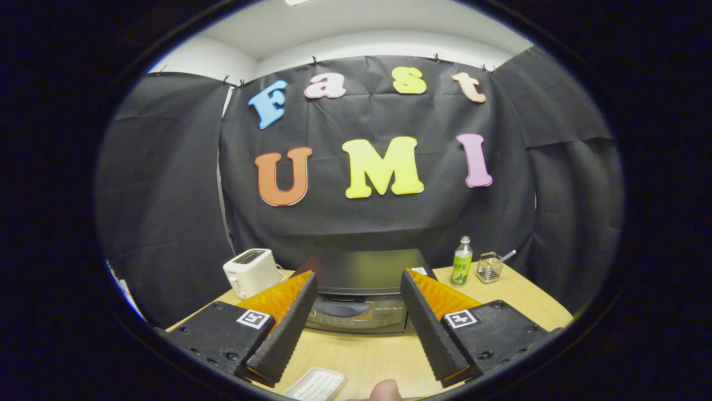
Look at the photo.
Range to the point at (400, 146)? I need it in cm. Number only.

75.1

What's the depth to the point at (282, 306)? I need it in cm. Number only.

8.2

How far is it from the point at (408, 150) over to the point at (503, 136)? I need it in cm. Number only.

57.7

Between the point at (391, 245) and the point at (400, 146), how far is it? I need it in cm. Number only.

49.9

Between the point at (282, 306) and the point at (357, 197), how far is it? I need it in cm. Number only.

69.7

